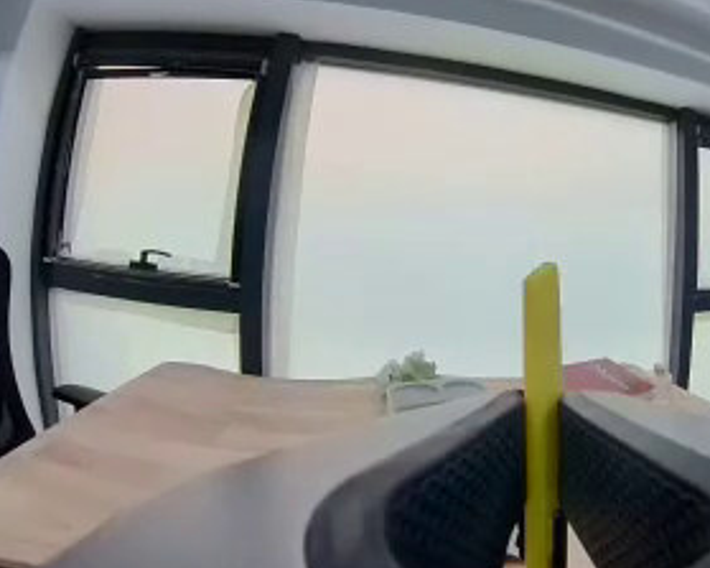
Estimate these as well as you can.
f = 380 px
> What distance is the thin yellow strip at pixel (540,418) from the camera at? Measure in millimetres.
96 millimetres
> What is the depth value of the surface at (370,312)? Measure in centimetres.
131.8 centimetres
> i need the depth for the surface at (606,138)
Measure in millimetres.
1165 millimetres
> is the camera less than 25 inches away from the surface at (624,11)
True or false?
False
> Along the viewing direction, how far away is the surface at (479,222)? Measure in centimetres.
125.1 centimetres
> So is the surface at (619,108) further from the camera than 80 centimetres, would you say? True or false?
True
